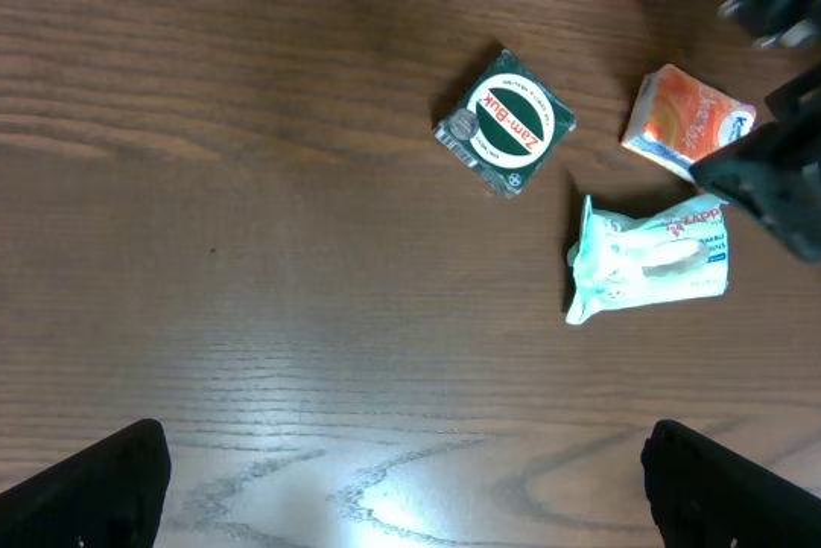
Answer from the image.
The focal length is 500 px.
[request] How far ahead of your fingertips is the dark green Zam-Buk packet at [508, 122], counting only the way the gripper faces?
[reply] 9.3 in
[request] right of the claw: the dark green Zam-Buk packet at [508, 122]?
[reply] yes
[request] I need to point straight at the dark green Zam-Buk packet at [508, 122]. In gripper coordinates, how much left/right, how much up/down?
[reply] 2.5 in right; 0.9 in up
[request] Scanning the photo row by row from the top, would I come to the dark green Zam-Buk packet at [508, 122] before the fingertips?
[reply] yes
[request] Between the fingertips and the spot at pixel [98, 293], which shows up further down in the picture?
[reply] the fingertips
